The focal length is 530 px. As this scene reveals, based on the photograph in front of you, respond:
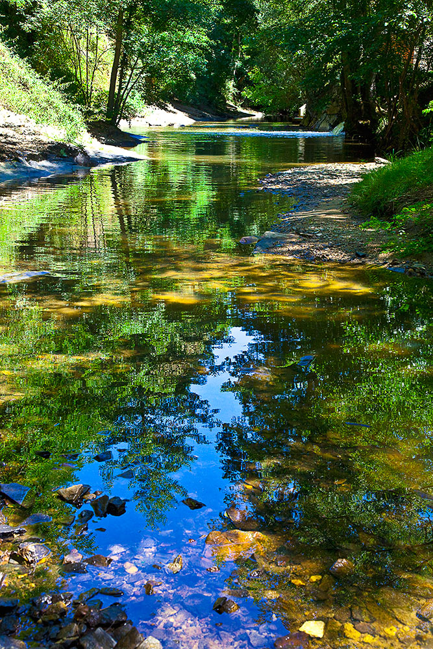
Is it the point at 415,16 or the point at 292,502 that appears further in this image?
the point at 415,16

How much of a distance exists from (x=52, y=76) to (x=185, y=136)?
9644 millimetres

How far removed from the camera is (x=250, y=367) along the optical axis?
370 centimetres

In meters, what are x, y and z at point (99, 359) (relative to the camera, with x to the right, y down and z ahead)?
(-0.81, 0.24, 3.73)

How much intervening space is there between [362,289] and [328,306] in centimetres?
73

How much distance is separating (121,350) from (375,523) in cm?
224

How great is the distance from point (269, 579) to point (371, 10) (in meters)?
21.7

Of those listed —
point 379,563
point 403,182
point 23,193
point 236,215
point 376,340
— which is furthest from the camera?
point 23,193

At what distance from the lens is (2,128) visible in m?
14.4

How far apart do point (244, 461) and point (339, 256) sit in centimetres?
451

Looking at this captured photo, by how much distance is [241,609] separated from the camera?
1.85 m

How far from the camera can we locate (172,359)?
12.4 ft

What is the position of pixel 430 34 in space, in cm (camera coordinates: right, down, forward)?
(553, -750, 1384)

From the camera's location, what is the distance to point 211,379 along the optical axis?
354 centimetres

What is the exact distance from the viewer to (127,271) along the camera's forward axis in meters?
5.96

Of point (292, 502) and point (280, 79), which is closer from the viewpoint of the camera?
point (292, 502)

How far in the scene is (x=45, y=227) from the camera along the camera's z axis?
828cm

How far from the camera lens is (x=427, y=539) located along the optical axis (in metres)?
2.14

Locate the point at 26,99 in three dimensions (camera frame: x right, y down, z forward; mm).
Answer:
(-5744, -6793, 16156)

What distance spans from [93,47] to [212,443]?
2470 cm

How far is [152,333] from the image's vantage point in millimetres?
4207

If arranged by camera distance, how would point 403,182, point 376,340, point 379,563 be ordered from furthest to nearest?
point 403,182 → point 376,340 → point 379,563

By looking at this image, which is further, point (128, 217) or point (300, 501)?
point (128, 217)
